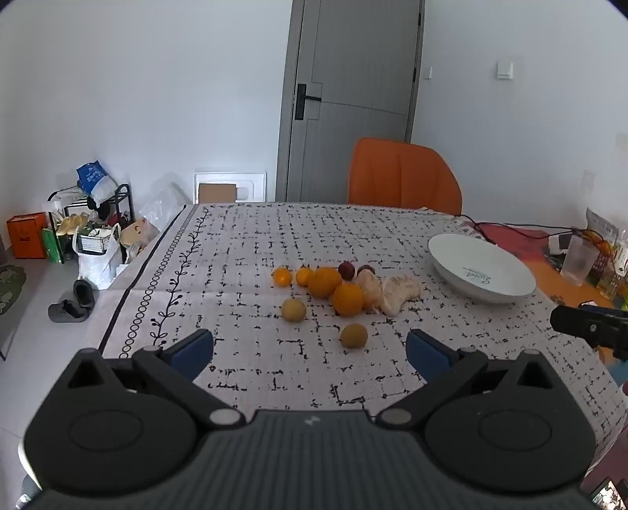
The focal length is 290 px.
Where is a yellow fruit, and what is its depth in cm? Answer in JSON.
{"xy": [347, 301], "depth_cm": 32.8}
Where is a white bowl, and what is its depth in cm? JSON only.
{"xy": [487, 273], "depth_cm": 45.6}
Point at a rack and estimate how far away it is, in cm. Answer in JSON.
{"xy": [123, 192], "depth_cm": 160.6}
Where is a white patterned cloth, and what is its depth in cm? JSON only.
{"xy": [206, 273], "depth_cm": 38.1}
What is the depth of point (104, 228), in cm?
141.0
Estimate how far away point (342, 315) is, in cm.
34.0
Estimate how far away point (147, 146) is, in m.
1.562
